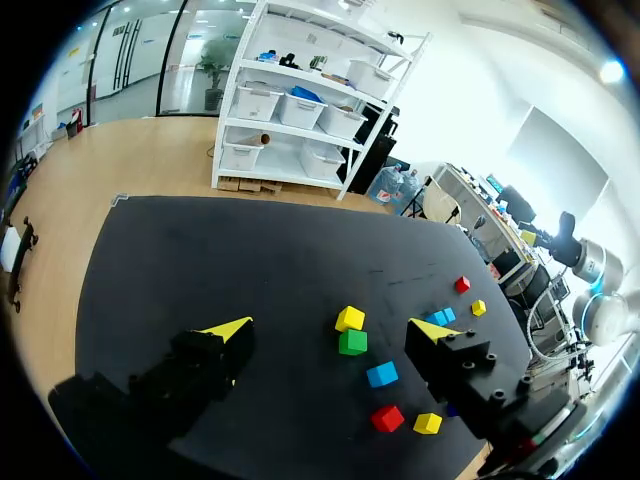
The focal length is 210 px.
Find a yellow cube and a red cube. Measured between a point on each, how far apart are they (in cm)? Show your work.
Yellow cube: at (350, 319), depth ≈ 28.7 cm
Red cube: at (387, 419), depth ≈ 19.7 cm
Difference across the image ≈ 13.1 cm
Depth difference = 28.7 - 19.7 = 9.0 cm
Straight-line distance = √(difference across the image² + depth difference²) = √(13.1² + 9.0²) = 15.9 cm
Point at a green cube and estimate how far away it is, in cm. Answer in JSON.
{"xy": [352, 339], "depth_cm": 26.7}
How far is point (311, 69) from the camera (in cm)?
107.8
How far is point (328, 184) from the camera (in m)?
1.784
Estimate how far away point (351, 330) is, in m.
0.275
